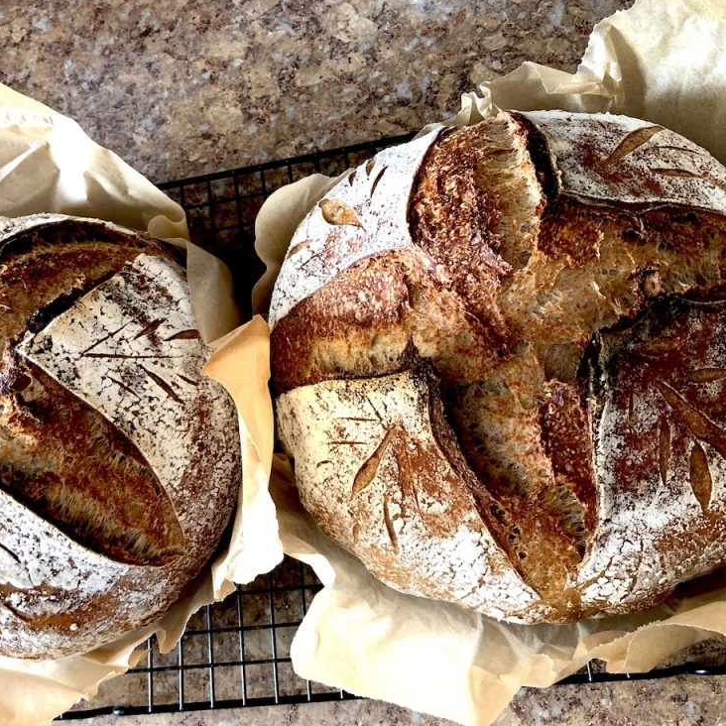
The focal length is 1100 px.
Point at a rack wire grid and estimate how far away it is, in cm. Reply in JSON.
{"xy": [281, 596], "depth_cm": 55.0}
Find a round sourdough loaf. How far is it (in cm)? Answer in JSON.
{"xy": [35, 440], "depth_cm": 45.0}
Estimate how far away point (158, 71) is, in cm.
59.0
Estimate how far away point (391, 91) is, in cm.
56.3
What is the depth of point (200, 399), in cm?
48.0
